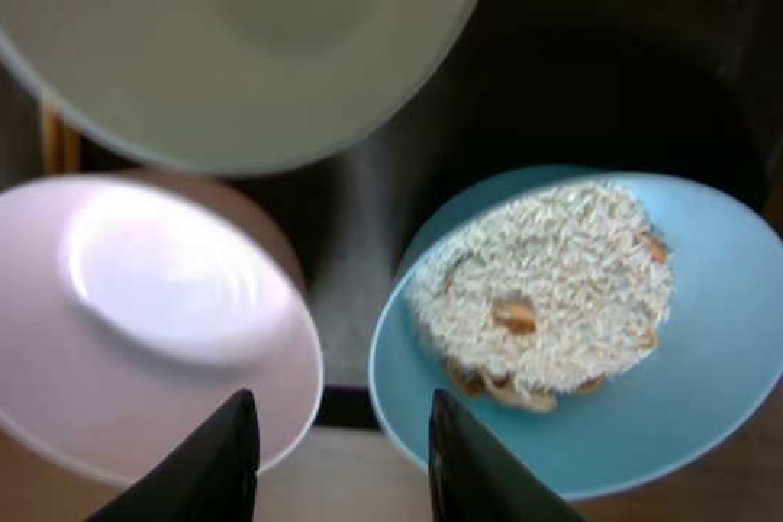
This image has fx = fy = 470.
- the light blue bowl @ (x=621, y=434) z distance from camera: 6.4 inches
- the light blue bowl side relative to gripper (left/right): right
- Own-frame vertical fingertip shift toward the light blue bowl: down
